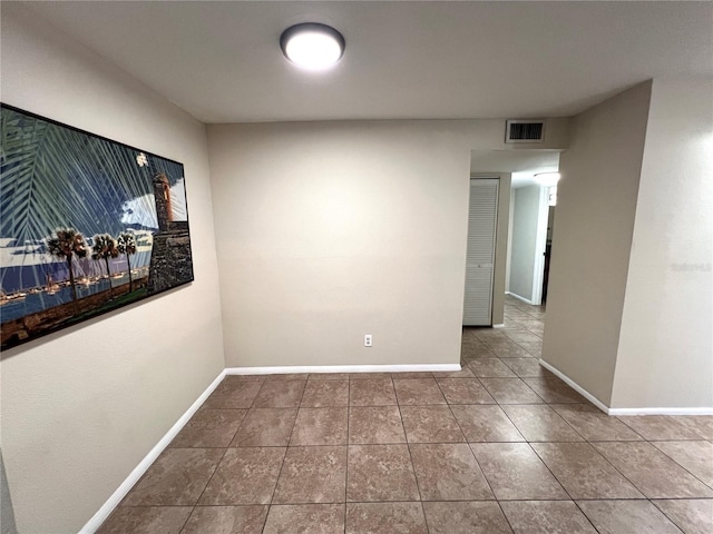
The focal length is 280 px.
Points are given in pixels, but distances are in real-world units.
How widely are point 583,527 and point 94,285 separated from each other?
9.02 ft

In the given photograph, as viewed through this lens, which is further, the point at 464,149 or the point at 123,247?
the point at 464,149

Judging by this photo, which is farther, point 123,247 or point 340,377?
point 340,377

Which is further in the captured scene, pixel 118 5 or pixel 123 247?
pixel 123 247

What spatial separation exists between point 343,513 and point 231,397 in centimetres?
150

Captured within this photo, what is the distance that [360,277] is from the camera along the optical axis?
2.77 m

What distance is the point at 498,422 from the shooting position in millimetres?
2146

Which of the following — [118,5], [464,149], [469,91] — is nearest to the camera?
[118,5]

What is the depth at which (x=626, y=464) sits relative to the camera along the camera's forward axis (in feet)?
5.75

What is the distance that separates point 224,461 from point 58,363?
1.12m

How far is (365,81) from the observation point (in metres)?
1.83

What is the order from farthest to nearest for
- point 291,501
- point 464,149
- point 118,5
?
point 464,149
point 291,501
point 118,5

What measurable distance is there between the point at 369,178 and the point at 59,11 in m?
2.02

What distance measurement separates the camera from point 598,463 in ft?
5.79

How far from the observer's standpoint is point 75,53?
1367mm

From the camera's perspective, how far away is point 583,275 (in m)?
2.42

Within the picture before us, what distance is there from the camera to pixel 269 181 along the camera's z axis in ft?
8.61

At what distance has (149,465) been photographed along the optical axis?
179cm

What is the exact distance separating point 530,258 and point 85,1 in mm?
6118

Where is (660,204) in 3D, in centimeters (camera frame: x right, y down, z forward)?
(213, -44, 194)

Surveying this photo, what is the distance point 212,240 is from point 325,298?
4.02ft

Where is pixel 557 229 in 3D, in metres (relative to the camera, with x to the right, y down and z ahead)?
(2.02, -0.37, 2.77)

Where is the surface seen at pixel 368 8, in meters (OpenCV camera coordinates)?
(0.05, -1.13, 1.21)
